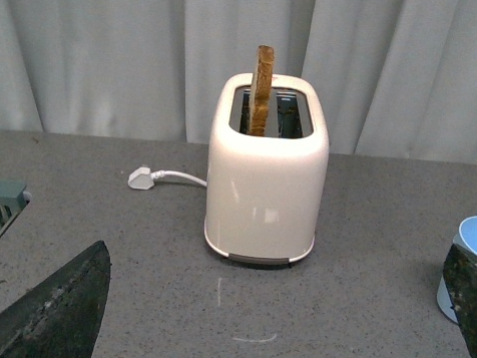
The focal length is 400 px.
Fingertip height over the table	27.9 cm.
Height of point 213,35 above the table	19.3 cm.
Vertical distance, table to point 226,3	24.2 cm.
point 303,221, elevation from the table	7.2 cm.
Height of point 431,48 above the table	20.1 cm.
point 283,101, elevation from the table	15.2 cm.
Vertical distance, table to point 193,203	0.0 cm.
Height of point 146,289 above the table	0.0 cm.
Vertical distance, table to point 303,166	14.4 cm.
